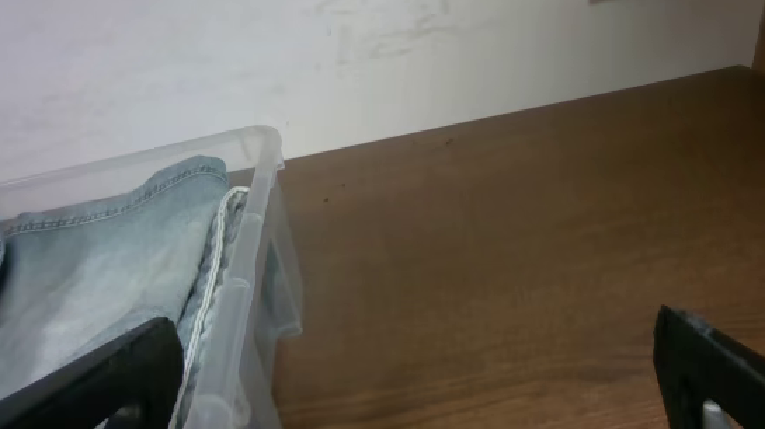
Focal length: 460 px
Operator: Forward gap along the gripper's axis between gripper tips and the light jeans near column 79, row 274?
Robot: Approximately 7 in.
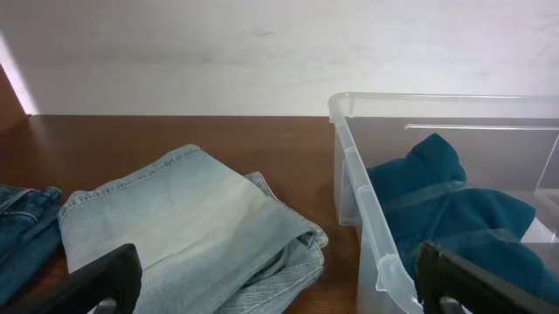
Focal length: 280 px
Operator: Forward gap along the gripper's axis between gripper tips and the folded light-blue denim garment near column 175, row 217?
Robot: Approximately 7 in.
